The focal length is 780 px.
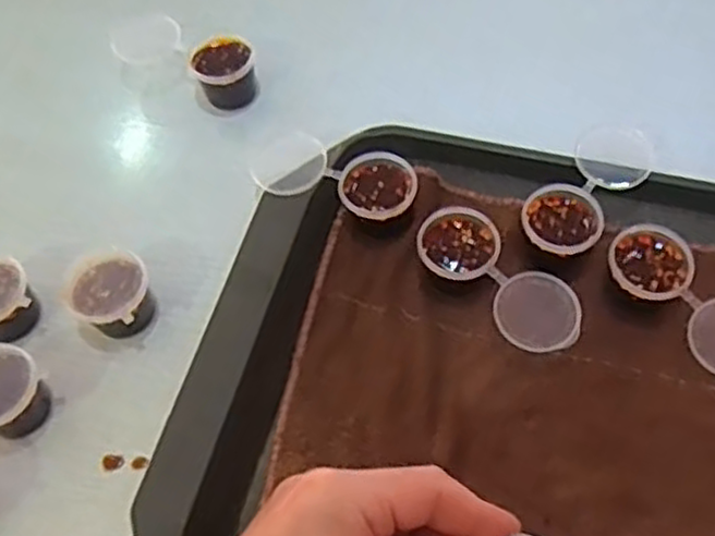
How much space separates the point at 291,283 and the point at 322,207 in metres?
0.045

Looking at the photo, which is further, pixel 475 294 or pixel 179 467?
pixel 475 294

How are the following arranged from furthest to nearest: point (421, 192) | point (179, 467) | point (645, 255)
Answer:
point (421, 192) > point (645, 255) > point (179, 467)

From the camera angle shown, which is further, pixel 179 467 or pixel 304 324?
pixel 304 324

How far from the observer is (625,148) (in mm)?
400

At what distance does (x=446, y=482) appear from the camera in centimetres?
29.3

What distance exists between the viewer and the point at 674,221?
1.339 feet

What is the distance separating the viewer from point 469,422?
359mm

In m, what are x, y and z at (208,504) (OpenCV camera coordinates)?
(-0.063, 0.100, 0.336)

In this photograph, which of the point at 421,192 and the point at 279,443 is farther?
the point at 421,192

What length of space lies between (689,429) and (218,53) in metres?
0.323

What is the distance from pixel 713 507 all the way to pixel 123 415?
0.273 metres

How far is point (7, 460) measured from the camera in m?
0.373

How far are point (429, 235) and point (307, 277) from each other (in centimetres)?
6.6

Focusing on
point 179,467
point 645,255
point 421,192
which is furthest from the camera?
point 421,192

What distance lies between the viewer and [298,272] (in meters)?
0.393

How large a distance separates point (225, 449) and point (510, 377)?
0.444 feet

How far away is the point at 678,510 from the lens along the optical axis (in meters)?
0.335

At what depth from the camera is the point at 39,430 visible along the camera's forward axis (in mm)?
382

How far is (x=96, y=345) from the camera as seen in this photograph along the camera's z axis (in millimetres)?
404

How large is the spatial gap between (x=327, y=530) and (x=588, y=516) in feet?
0.435

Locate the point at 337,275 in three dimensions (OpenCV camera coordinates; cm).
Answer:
(-1.0, 0.4, 40.3)

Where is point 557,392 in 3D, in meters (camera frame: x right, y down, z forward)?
(0.094, 0.059, 0.364)
